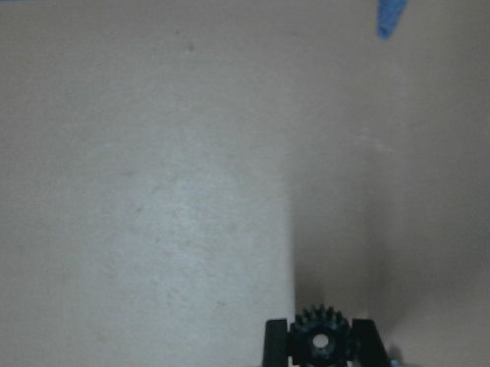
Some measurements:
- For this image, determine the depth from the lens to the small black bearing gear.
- approx. 14.8 centimeters
